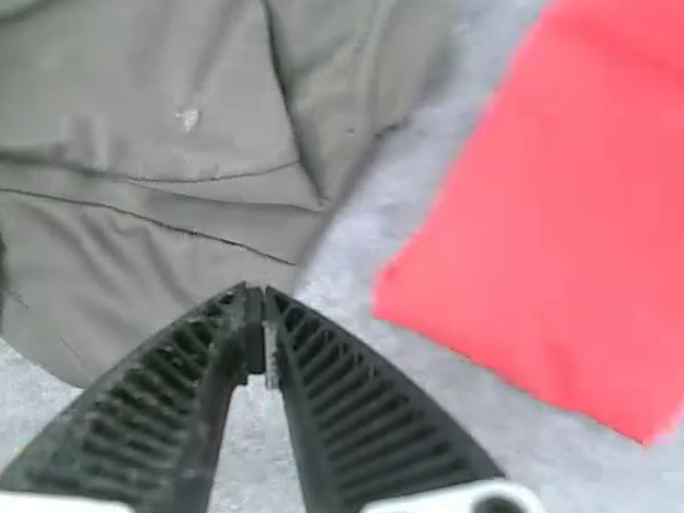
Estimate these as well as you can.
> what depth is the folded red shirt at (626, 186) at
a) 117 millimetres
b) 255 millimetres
b
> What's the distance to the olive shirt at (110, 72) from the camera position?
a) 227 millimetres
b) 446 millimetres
a
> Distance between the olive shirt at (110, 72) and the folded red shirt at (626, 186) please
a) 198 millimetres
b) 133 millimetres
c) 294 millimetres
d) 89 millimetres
a
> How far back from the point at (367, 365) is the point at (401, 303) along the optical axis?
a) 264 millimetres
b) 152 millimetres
b
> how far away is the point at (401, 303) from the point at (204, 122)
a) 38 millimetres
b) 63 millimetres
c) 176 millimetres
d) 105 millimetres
d
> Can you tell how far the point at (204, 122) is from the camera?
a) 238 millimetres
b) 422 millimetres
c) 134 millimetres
a
